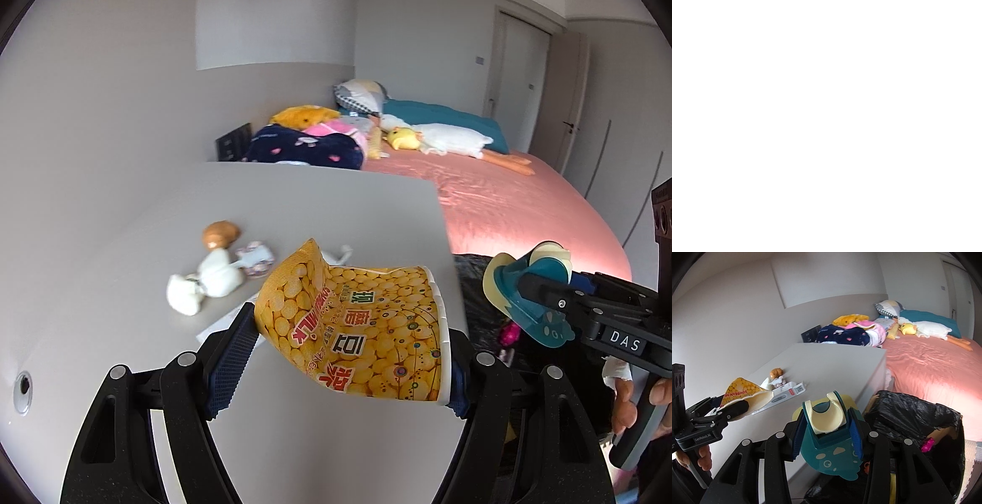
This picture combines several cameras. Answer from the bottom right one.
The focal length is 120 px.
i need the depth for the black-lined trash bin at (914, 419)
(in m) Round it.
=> 0.29
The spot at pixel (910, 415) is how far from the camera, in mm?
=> 293
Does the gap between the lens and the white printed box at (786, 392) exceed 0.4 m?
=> no
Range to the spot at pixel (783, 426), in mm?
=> 223
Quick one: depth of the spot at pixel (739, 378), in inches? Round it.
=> 7
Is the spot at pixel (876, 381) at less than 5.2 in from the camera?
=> no
